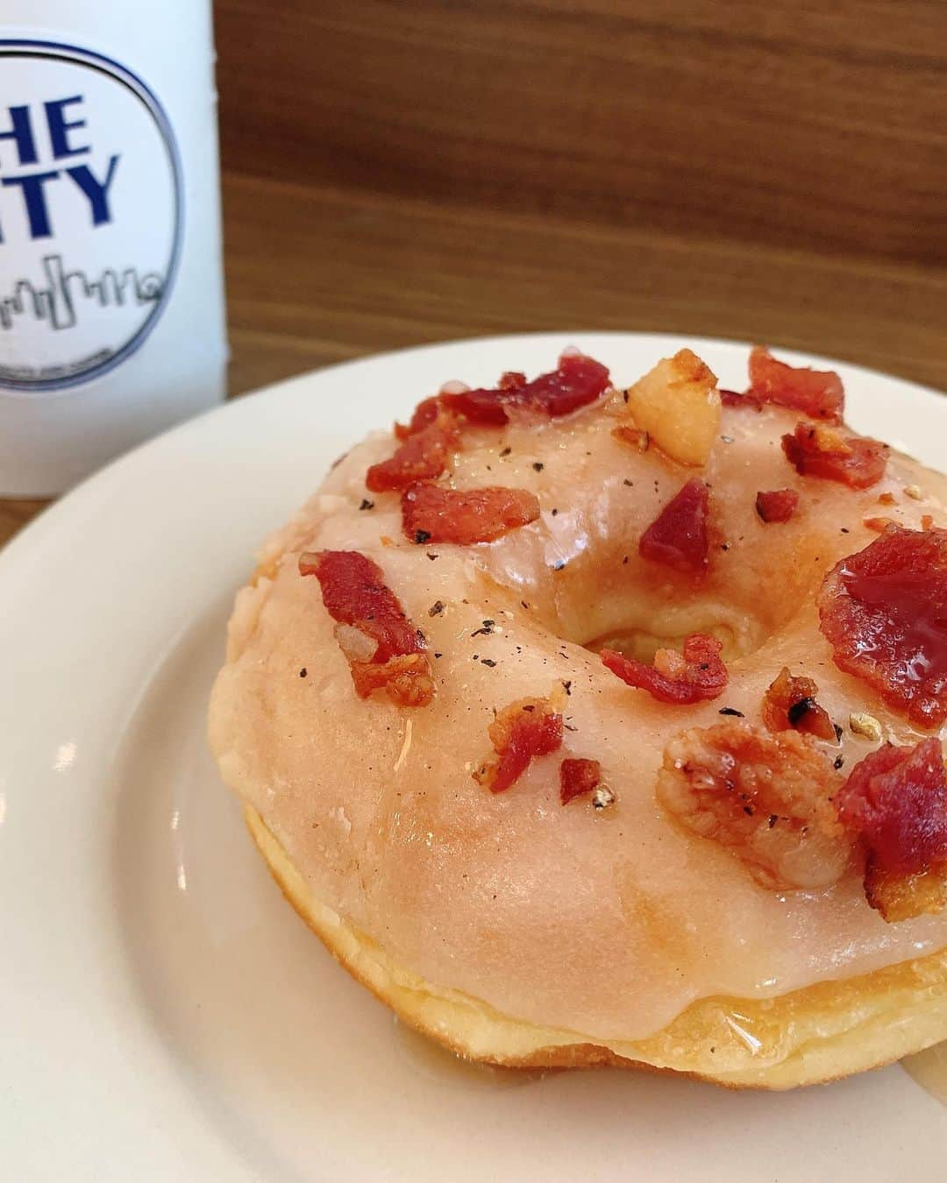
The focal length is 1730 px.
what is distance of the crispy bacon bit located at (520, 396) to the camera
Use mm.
208

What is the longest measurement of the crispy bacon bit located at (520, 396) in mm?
26

